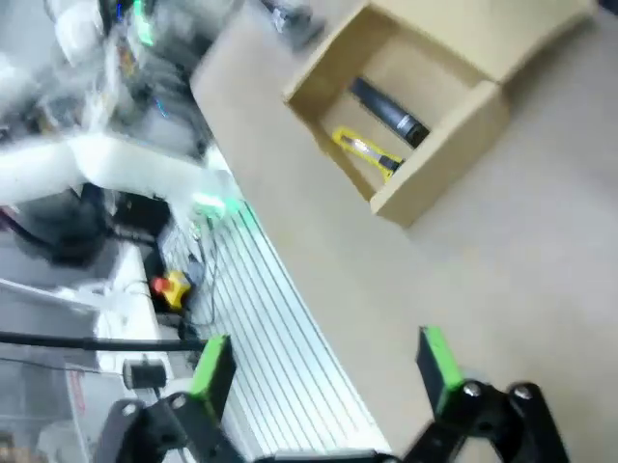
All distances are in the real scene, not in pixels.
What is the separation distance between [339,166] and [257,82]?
379 mm

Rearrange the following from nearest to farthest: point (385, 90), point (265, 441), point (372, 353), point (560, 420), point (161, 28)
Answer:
point (560, 420) → point (372, 353) → point (385, 90) → point (265, 441) → point (161, 28)

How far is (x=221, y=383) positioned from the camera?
11.9 centimetres

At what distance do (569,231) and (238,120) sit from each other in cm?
60.9

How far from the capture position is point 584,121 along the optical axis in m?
0.277

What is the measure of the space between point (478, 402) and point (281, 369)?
0.637 metres

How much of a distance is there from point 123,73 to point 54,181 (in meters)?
1.706

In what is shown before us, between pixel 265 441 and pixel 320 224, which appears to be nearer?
pixel 320 224

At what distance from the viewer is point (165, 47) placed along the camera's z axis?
185.5 cm

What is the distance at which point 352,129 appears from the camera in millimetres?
482

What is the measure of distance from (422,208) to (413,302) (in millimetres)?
108

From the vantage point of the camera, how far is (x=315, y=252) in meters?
0.493

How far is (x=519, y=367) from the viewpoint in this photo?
0.292 m

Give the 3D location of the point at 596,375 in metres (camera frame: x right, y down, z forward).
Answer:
(0.277, 0.131, 0.235)

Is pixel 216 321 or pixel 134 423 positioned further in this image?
pixel 216 321

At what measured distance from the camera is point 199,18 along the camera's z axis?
2.044m

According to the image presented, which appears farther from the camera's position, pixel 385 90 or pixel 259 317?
pixel 259 317

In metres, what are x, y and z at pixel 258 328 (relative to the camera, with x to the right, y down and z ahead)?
(-0.110, 0.193, 0.737)

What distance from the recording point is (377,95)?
1.324 feet

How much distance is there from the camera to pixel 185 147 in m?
2.295

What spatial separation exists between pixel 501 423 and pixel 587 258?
28.1 cm

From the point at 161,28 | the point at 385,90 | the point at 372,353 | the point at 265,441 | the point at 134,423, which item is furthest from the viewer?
the point at 161,28

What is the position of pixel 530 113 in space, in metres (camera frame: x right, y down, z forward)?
(0.250, -0.142, 0.320)
